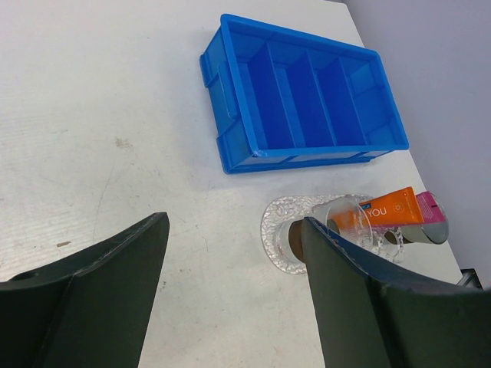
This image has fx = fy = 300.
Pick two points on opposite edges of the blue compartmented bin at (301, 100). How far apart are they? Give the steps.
Actual span ≈ 20.6 cm
Edges: (298, 31), (309, 166)
Span in the image = sqrt((309 - 298)^2 + (166 - 31)^2) = 135 px
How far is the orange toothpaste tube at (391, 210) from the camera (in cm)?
39.4
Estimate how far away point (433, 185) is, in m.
0.71
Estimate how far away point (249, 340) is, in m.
0.38
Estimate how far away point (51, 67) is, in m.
0.34
